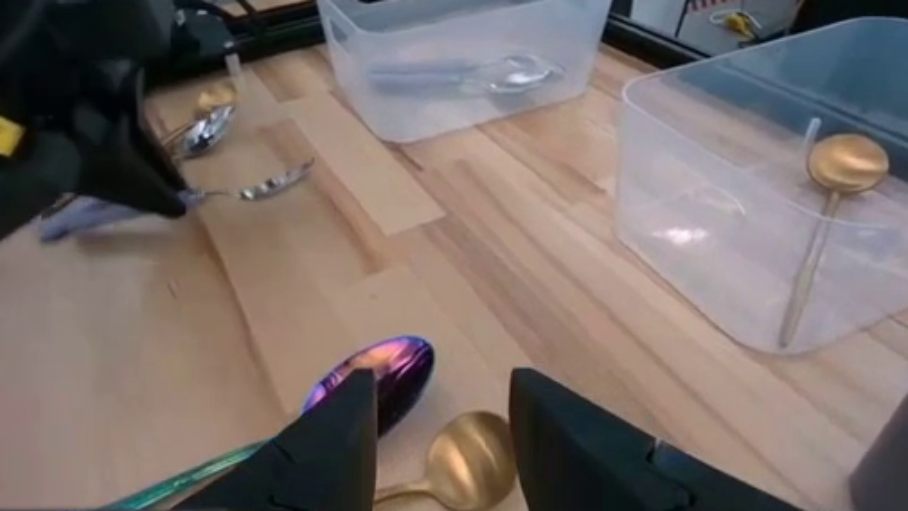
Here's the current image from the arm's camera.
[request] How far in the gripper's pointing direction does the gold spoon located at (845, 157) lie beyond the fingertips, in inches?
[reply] 9.8
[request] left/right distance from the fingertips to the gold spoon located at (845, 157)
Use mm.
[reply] right: 251
